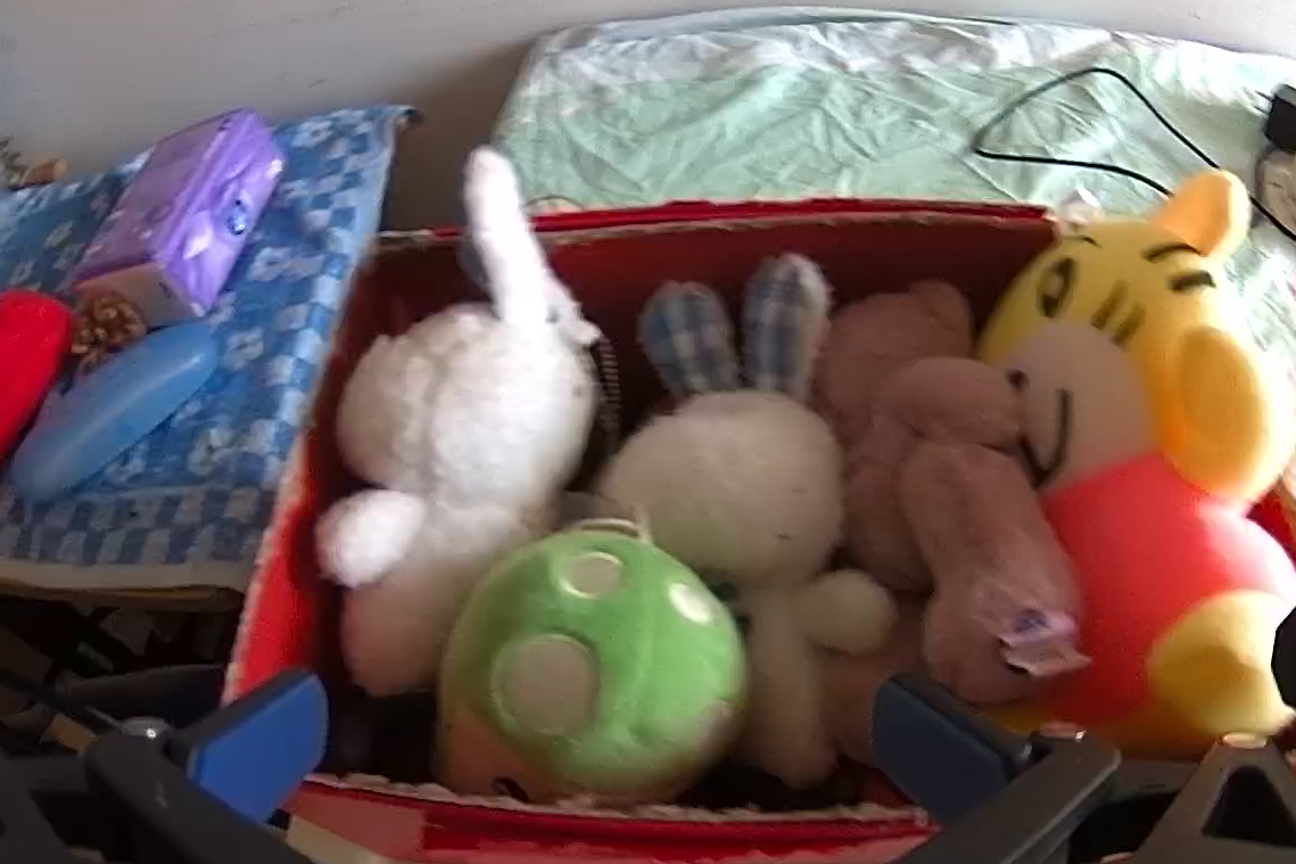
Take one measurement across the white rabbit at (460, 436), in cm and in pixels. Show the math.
Real size ~ 7.1 cm
Endpoints: (349, 376), (562, 492)
Apparent size = sqrt((562 - 349)**2 + (492 - 376)**2) = 243 px
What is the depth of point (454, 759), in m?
0.209
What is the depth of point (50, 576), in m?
0.399
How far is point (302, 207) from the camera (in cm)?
53.4
